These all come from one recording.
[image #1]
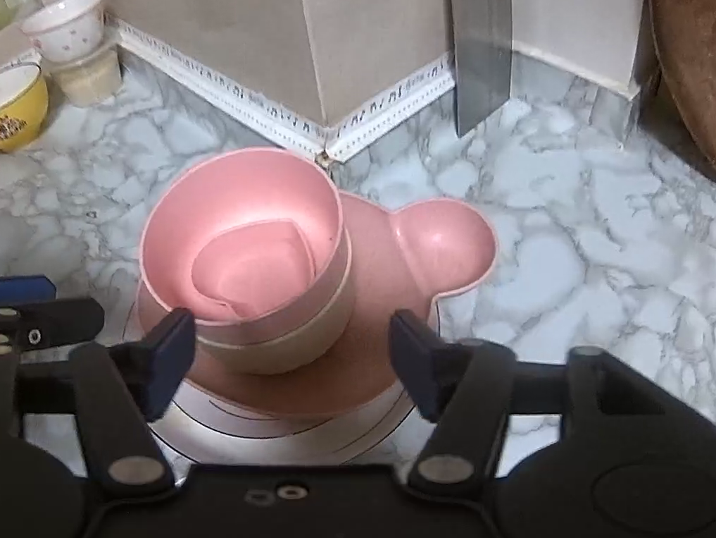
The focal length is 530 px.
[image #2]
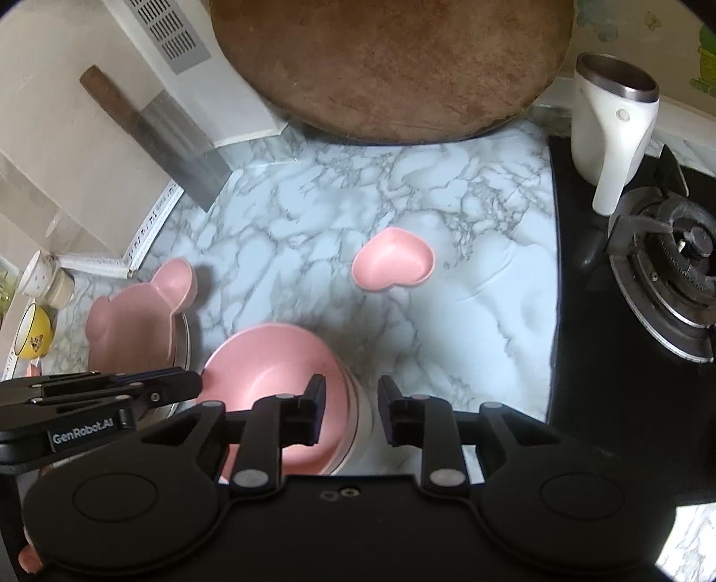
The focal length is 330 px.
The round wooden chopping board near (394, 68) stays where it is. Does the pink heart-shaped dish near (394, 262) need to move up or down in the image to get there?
Up.
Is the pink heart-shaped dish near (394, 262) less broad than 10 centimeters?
Yes.
